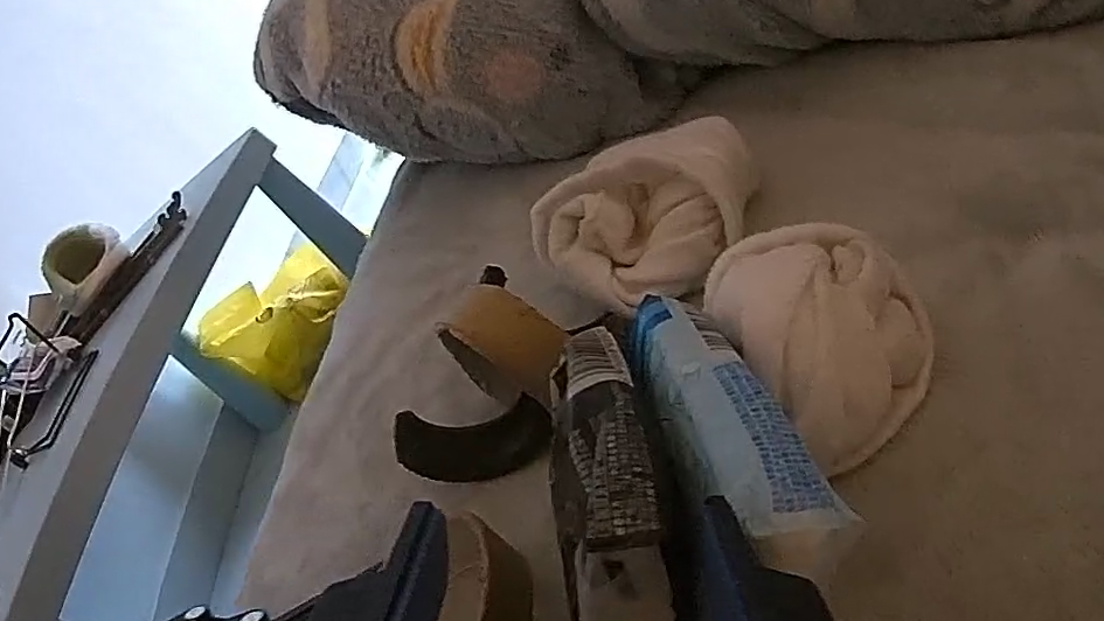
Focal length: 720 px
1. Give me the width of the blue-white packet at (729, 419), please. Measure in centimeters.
2.3 cm
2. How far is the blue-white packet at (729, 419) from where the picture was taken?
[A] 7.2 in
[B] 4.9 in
[B] 4.9 in
